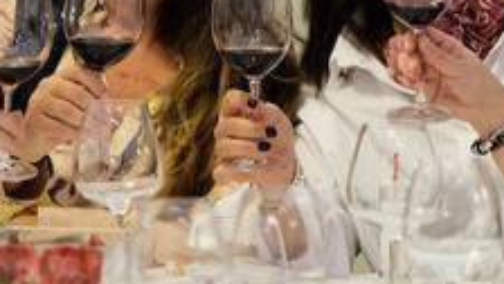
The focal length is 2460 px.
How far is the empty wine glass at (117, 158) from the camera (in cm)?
302.7
